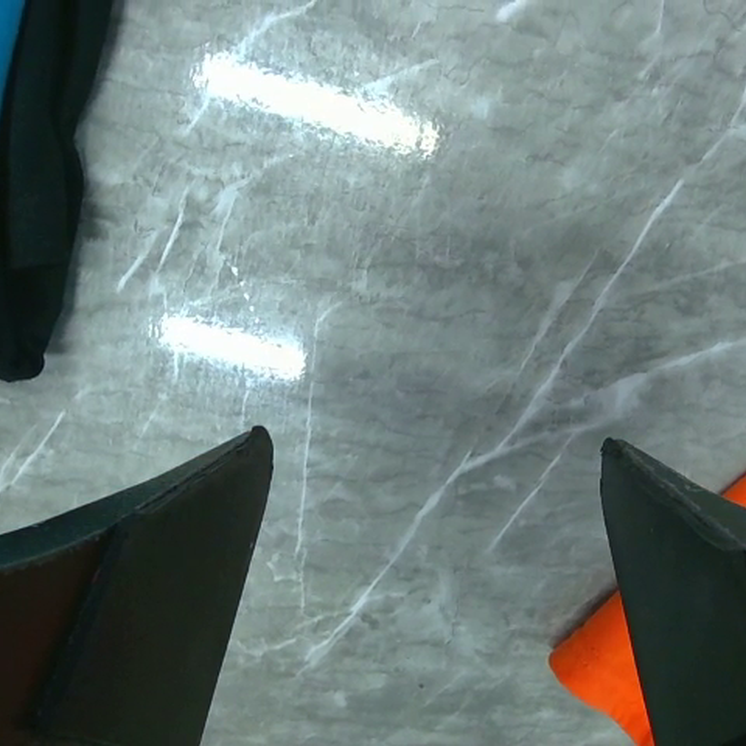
> would the gripper's fingertips end up short of the dark cloth at pixel (30, 216) after going 3cm forward? (yes/no)
Yes
> How should the gripper move laterally to line up with the dark cloth at pixel (30, 216): to the right or to the left?
Left
